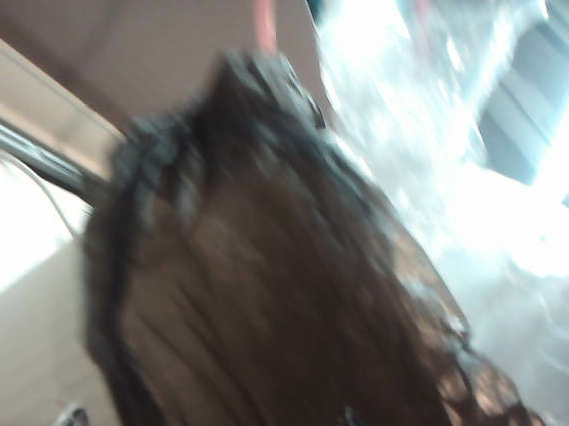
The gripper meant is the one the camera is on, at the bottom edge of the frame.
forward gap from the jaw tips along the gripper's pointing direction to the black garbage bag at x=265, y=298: 41 mm
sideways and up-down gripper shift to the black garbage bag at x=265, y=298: 12 mm to the right; 3 mm up
